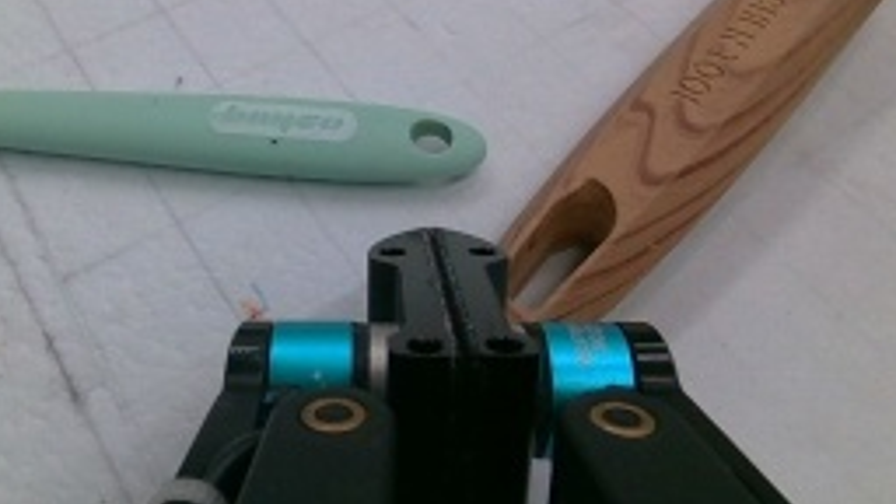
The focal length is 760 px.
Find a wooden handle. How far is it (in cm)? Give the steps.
Position in the image: (659, 162)
Edges: (662, 55), (762, 143)
Apparent size = sqrt((762 - 662)^2 + (143 - 55)^2) = 133 px
True size ≈ 2.1 cm
Depth = focal length * true size / apparent size = 760 * 2.1 / 133 = 12.0 cm
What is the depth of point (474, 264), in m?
0.090
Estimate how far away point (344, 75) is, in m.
0.142
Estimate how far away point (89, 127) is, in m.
0.127
